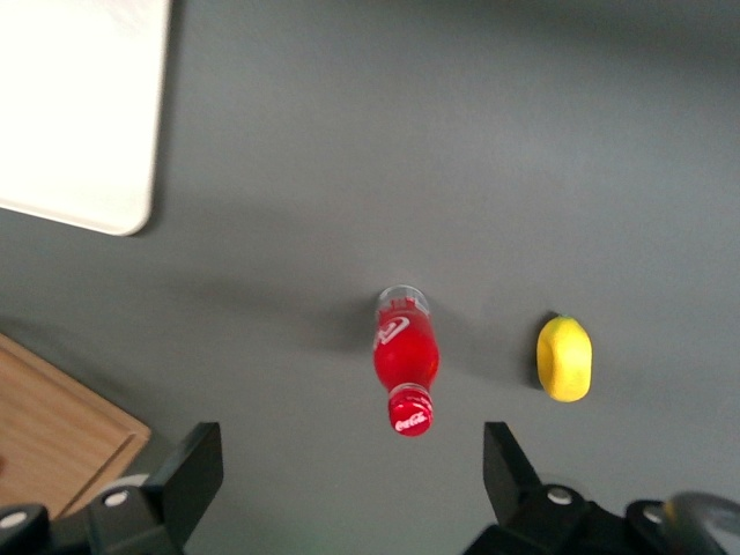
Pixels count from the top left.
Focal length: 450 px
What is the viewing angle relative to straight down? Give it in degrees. 18°
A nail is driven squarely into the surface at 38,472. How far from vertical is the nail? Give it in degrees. 89°
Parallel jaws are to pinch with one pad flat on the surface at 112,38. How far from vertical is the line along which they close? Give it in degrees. 2°
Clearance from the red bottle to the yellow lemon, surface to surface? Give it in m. 0.117m
